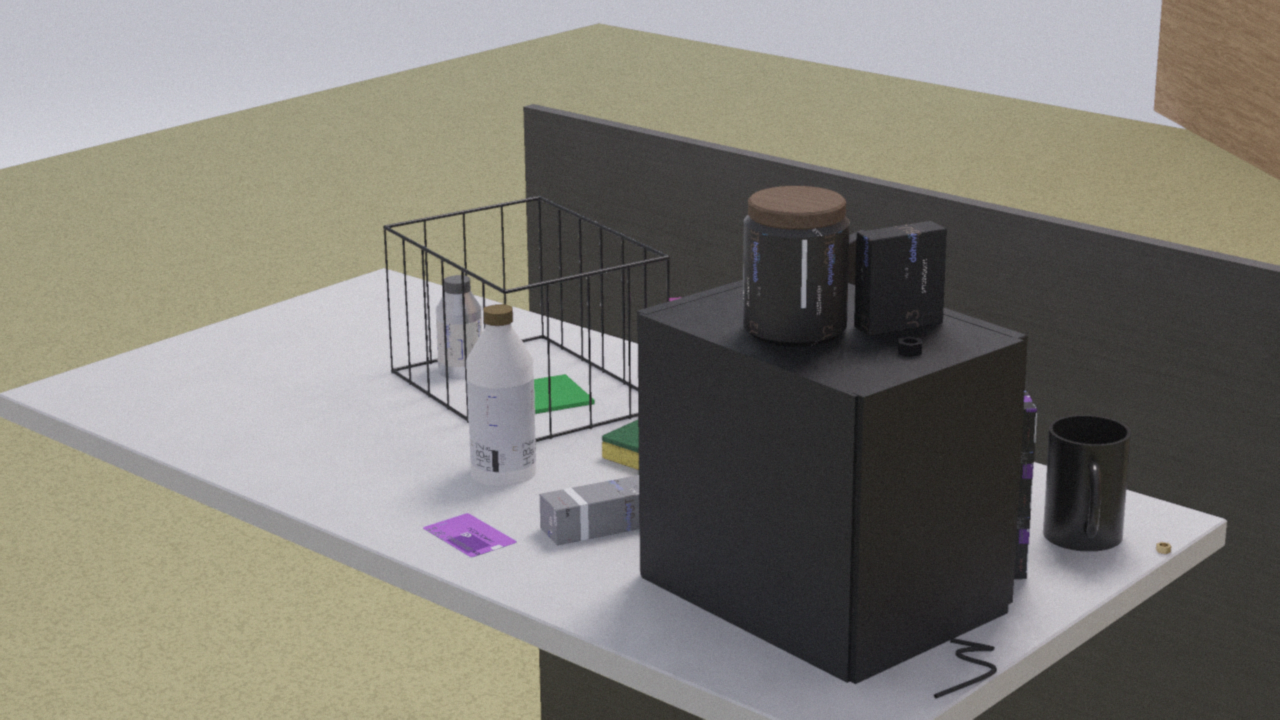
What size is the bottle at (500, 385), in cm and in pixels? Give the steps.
True span ≈ 18.6 cm
Endpoints: (497, 304), (504, 485)
Span in pixels = √((504 - 497)² + (485 - 304)²) = 181 px
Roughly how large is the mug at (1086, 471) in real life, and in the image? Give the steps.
True span ≈ 13.1 cm
Endpoints: (1081, 550), (1091, 415)
Span in pixels = √((1091 - 1081)² + (550 - 415)²) = 135 px
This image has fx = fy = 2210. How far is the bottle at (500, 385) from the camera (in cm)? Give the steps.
Depth = focal length · true span / span in pixels = 2210 · 18.6 / 181 = 227.1 cm
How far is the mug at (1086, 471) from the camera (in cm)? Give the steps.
Depth = focal length · true span / span in pixels = 2210 · 13.1 / 135 = 214.5 cm
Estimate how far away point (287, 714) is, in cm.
351.8
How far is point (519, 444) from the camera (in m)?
2.225
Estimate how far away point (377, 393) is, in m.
2.477
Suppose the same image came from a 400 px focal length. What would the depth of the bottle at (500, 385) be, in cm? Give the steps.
Depth = focal length · true span / span in pixels = 400 · 18.6 / 181 = 41.1 cm
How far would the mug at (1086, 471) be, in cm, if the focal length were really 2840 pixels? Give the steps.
Depth = focal length · true span / span in pixels = 2840 · 13.1 / 135 = 275.6 cm
